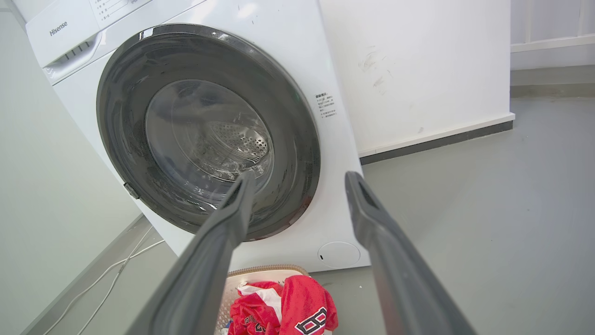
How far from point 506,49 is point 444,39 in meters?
0.248

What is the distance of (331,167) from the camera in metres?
0.489

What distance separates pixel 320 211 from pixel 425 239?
37.0 centimetres

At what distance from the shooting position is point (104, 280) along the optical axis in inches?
41.30

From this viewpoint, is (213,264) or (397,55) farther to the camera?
(397,55)

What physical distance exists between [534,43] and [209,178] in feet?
5.457

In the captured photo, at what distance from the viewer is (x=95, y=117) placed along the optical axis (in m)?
0.507

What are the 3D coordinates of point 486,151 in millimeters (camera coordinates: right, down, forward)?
(788, -56, 916)

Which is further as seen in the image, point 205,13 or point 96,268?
point 96,268

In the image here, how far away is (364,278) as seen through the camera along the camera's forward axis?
639 mm

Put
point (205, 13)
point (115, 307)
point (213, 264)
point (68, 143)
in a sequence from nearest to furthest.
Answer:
point (213, 264) < point (205, 13) < point (115, 307) < point (68, 143)

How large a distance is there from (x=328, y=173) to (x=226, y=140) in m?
0.257

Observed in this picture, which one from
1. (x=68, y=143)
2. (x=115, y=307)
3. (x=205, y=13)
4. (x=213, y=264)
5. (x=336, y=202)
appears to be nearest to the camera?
(x=213, y=264)

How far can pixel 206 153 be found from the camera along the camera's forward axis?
1.881 feet

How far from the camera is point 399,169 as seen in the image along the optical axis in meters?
1.027

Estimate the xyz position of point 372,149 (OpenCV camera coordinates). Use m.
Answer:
(0.373, -0.078, 1.114)

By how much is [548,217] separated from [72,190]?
6.023 feet

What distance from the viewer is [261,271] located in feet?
1.976

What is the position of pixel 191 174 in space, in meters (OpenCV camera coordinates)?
(-0.277, 0.026, 0.604)

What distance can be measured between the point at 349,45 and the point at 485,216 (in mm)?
766

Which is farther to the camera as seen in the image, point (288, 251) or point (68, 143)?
point (68, 143)

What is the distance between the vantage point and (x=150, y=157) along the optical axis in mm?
539

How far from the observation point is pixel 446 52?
34.42 inches
